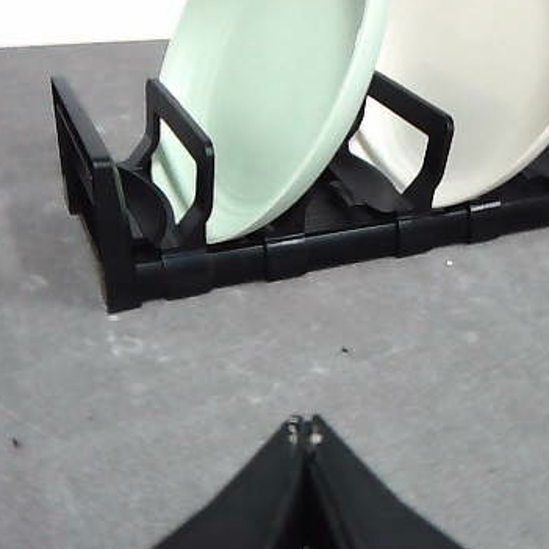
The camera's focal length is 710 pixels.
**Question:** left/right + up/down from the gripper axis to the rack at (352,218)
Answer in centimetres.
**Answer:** 2.9 cm to the right, then 3.1 cm down

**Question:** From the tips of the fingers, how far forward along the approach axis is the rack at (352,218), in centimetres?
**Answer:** 29.2 cm

